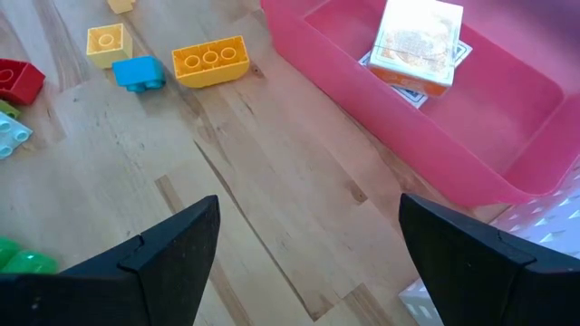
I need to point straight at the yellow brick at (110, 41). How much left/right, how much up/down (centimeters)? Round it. left 17 cm / up 7 cm
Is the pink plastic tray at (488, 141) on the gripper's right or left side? right
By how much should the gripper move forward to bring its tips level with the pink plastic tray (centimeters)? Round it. ~15 cm
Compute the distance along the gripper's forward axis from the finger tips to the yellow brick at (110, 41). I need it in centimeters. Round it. ~19 cm
